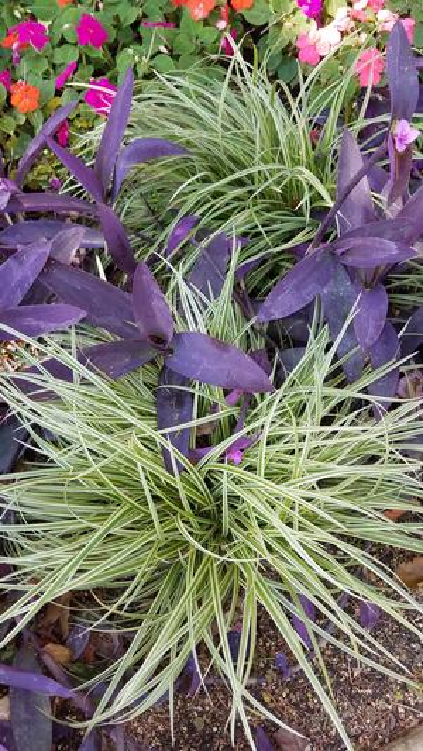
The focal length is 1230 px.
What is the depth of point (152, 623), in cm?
126.3
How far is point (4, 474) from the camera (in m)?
1.358
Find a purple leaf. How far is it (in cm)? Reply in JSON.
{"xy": [114, 131], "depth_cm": 133.5}
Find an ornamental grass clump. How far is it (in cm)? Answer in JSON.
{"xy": [236, 157], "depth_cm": 152.7}
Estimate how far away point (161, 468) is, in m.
1.260
